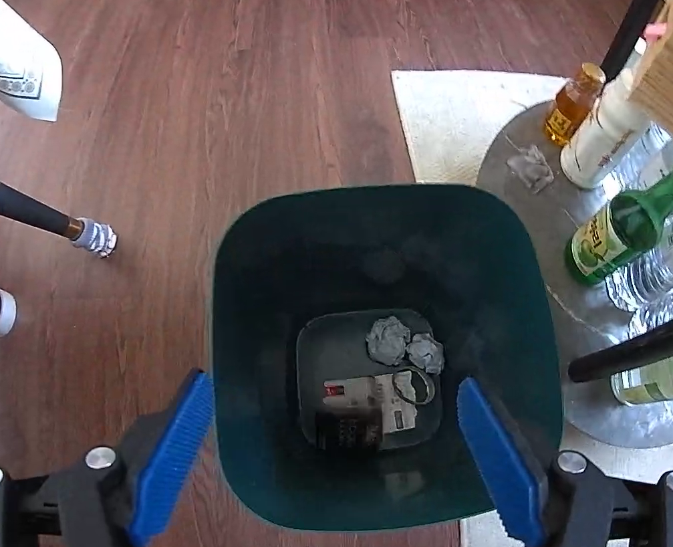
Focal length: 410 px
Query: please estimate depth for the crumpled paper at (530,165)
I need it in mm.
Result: 449 mm
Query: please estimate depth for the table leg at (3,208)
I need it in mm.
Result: 367 mm
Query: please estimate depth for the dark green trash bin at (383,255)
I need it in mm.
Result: 384 mm
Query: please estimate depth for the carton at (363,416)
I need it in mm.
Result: 475 mm
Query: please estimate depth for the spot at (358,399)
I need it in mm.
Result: 488 mm
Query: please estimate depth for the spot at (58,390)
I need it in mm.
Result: 512 mm
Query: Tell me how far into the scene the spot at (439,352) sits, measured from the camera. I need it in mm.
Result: 481 mm
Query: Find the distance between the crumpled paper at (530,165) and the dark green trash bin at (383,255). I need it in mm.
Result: 233 mm
